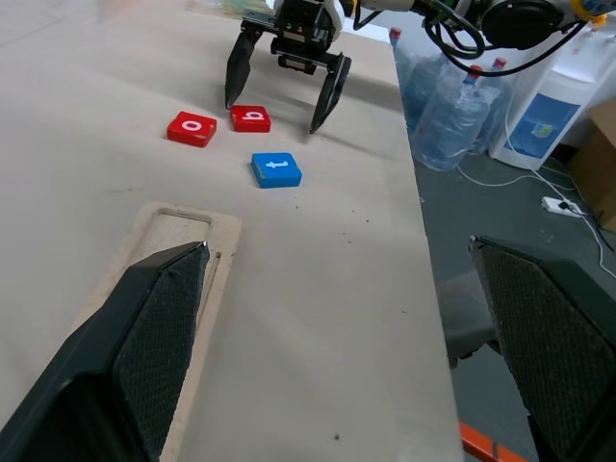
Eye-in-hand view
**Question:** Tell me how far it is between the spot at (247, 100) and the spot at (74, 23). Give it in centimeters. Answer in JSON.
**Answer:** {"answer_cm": 22.2}

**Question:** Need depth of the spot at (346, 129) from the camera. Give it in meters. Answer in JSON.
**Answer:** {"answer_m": 0.362}

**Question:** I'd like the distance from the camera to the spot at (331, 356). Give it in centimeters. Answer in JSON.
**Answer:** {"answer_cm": 18.6}

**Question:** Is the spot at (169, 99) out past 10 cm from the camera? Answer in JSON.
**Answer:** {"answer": true}

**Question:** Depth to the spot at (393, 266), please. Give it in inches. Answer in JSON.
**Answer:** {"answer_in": 9.5}

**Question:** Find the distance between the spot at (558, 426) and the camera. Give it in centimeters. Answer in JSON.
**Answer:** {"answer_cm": 6.7}

